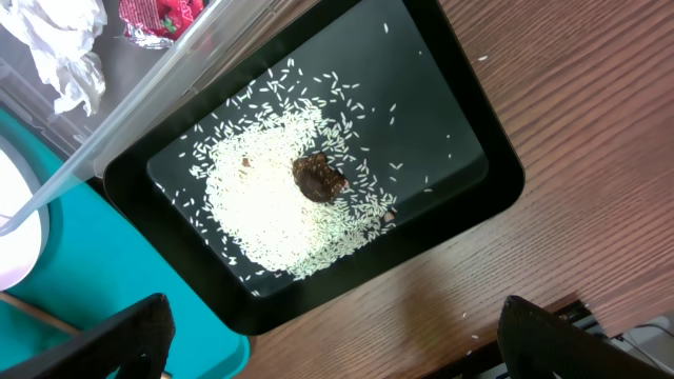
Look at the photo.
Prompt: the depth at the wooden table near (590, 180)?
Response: 10.9 in

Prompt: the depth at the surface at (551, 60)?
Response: 9.7 in

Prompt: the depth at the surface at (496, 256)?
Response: 12.0 in

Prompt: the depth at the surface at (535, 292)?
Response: 12.4 in

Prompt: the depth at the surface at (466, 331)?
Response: 13.2 in

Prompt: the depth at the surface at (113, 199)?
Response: 10.2 in

